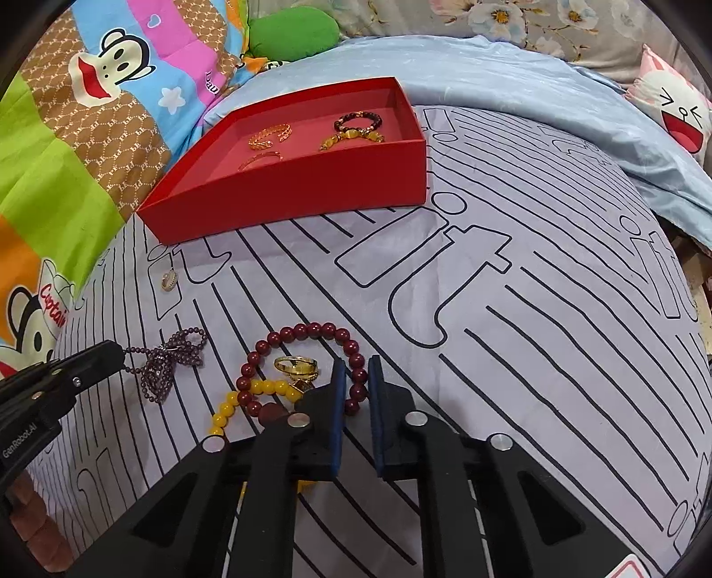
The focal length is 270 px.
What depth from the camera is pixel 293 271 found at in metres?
0.167

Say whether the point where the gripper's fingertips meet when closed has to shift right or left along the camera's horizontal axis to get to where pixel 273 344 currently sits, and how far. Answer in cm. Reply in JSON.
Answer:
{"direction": "left", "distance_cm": 4.5}

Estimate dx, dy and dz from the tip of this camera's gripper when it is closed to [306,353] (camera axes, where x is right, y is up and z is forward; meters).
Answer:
(-0.027, 0.009, 0.008)

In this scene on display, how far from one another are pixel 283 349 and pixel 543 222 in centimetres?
18.9

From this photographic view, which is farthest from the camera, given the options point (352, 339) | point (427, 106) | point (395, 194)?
point (427, 106)

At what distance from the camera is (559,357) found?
10.9 cm

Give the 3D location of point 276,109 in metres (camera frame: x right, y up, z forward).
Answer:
(-0.113, 0.266, 0.307)

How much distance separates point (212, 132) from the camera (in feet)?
0.890

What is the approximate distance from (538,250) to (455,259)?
58 mm

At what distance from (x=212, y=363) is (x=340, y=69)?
555 mm

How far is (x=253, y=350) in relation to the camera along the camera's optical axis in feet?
0.468

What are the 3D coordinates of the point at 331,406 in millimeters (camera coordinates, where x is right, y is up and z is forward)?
(-8, -36, 87)

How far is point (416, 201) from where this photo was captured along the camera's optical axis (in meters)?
0.177

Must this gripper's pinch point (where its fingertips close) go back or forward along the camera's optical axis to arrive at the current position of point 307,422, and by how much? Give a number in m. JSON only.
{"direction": "back", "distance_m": 0.053}

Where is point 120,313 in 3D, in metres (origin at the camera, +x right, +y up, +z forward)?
(-0.215, -0.013, 0.182)

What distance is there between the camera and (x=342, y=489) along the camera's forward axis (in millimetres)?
98

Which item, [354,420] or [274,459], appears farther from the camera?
[354,420]

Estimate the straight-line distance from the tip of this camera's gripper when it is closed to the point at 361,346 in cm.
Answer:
1.4

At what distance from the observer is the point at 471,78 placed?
0.981 feet

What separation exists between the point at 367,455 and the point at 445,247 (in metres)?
0.121

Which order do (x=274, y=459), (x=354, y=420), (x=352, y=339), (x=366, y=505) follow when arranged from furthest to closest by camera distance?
(x=352, y=339) → (x=354, y=420) → (x=366, y=505) → (x=274, y=459)

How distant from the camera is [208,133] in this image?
0.263 m

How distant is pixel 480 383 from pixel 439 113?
1.048 ft

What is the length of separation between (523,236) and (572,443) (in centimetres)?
12.8

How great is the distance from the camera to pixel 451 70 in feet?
1.086

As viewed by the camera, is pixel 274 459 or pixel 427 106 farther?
pixel 427 106

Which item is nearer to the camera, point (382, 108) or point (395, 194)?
point (395, 194)
